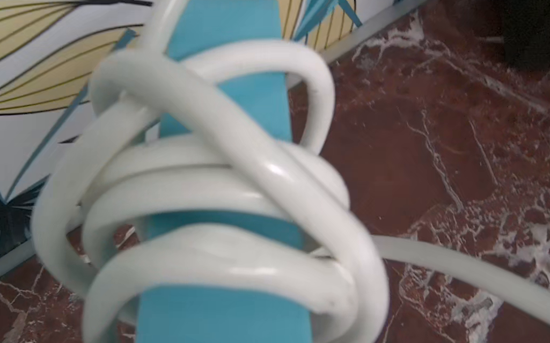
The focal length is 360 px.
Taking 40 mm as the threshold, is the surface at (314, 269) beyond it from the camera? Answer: Yes
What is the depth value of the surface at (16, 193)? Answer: The range from the camera to the surface at (16, 193) is 343 mm.
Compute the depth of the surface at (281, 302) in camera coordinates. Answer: The depth of the surface at (281, 302) is 67 mm.
